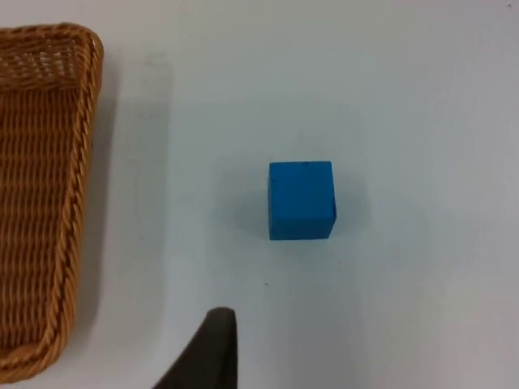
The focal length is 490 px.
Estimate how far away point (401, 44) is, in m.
0.515
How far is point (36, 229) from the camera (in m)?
0.406
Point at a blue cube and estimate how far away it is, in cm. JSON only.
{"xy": [301, 200], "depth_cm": 37.6}
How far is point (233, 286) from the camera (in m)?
0.399
